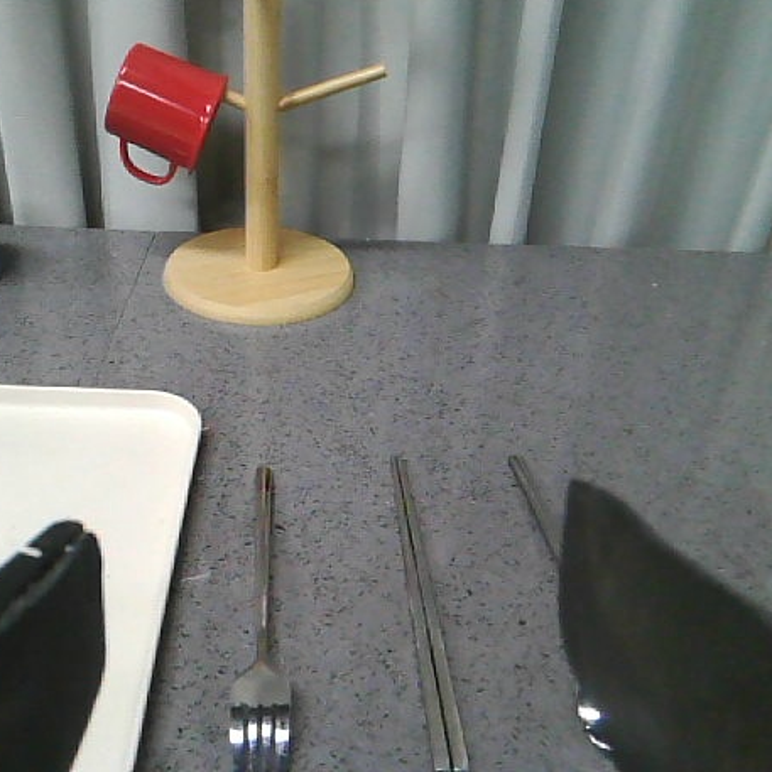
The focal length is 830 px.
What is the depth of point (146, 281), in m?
0.65
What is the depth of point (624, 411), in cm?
52.9
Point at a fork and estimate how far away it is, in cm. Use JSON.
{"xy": [260, 733], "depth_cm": 32.4}
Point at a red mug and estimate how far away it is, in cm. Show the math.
Location: (166, 100)
Endpoints: (110, 99), (204, 135)
Size in the image = √((204 - 110)² + (135 - 99)²) = 101 px
Real size ≈ 6.7 cm
Distance = focal length × real size / size in the image = 830 × 6.7 / 101 = 55.1 cm
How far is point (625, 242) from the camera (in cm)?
74.0
